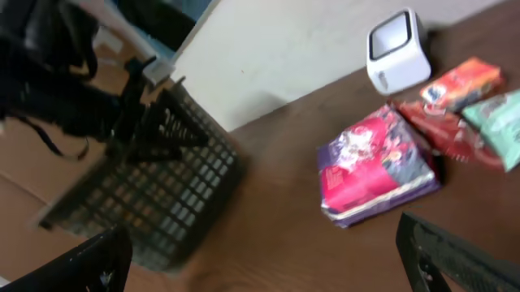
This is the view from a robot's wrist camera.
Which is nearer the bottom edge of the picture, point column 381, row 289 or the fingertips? point column 381, row 289
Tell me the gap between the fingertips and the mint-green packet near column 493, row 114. 286 millimeters
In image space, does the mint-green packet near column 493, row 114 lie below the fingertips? no
